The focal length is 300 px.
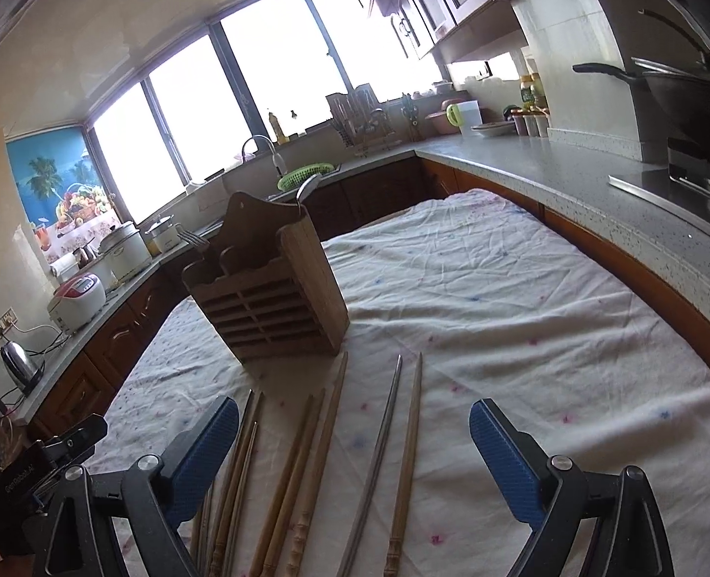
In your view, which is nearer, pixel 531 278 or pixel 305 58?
pixel 531 278

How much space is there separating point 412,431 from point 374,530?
7.3cm

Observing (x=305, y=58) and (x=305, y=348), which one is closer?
(x=305, y=348)

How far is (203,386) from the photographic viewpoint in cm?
31.8

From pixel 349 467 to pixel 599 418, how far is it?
0.564ft

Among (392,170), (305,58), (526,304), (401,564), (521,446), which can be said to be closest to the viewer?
(521,446)

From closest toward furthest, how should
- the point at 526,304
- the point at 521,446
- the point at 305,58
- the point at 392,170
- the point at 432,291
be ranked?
1. the point at 521,446
2. the point at 526,304
3. the point at 432,291
4. the point at 392,170
5. the point at 305,58

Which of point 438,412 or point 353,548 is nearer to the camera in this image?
point 353,548

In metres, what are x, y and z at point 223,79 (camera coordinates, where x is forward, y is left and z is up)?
(1.459, 0.827, 1.364)

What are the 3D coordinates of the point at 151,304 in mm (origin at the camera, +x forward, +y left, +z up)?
(1202, 966, -55)

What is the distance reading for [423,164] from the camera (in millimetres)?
1096

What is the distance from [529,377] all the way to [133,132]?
2.50 meters

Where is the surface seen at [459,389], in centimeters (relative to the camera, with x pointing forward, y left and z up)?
(20.3, -7.7, -7.3)

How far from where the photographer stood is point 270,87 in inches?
59.64

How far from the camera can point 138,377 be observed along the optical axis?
405 millimetres

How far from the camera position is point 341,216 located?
126.0 centimetres

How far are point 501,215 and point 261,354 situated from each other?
1.306 ft

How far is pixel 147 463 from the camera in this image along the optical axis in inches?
2.27

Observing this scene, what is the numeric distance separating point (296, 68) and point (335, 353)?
6.174 feet

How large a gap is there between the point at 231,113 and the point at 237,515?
2.04 metres

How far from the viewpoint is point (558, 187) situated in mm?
330

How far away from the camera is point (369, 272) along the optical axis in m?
0.41

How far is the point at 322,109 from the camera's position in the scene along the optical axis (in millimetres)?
1593
